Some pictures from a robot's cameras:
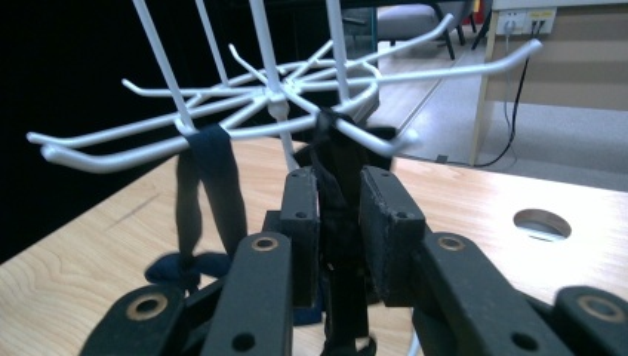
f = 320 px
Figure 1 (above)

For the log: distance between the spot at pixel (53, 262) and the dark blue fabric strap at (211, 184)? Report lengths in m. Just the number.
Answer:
0.39
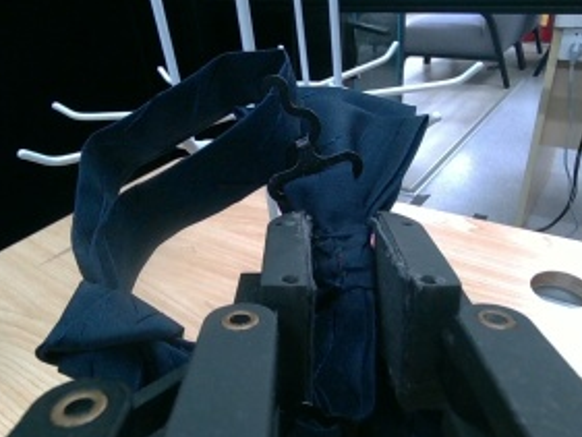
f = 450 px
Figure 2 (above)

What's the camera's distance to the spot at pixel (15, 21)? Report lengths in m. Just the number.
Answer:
0.85
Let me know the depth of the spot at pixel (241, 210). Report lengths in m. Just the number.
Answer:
0.55
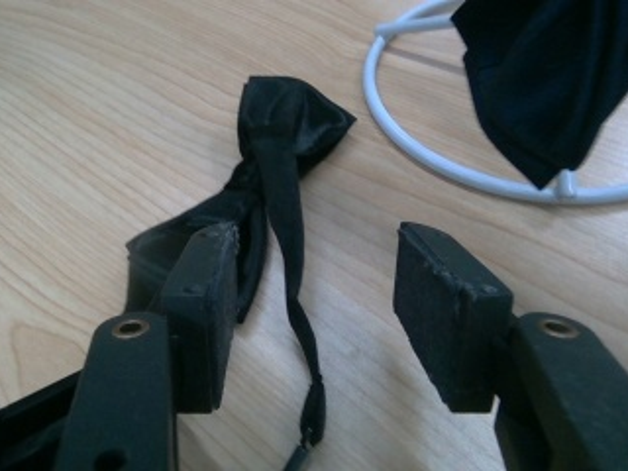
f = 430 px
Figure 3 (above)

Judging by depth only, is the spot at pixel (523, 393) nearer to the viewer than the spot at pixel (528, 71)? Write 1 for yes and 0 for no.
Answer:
1
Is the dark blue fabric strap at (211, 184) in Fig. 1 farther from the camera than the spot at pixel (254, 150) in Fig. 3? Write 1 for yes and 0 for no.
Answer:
0
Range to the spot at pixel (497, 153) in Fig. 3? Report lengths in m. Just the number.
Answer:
0.16
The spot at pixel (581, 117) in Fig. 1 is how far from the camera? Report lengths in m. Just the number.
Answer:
1.71
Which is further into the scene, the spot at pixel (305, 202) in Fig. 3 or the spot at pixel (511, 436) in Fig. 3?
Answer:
spot at pixel (305, 202) in Fig. 3
